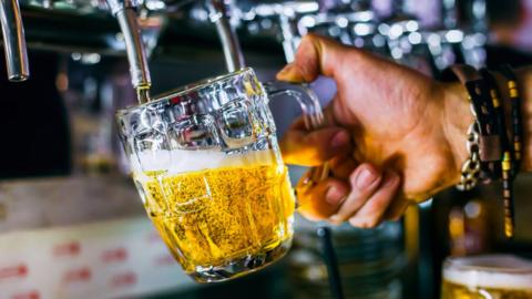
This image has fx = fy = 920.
- Planning a pinch grasp on the beer mug at (x=216, y=173): how wide is it, in cm? Leave out the unit.
= 11
- Please tell me how long the beaded bracelet at (x=505, y=155) is. (in cm) Leave out the unit.
= 12
- What is the distance between the camera and the beaded bracelet at (x=505, y=155), in cm? Leave out the unit.
= 66
- Looking at this photo, what's the depth of the beer mug at (x=216, y=173), in cm? Leave out the unit.
= 52
